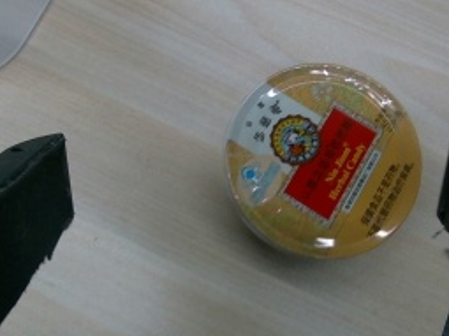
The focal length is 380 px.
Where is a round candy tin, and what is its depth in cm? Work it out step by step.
Location: (324, 164)
Edges: (323, 65), (323, 257)
Size in pixels = 257 - 65 = 192 px
True size ~ 6.8 cm
Depth = focal length * true size / size in pixels = 380 * 6.8 / 192 = 13.5 cm
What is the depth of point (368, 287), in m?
0.149
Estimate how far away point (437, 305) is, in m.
0.148
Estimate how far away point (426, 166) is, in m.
0.159
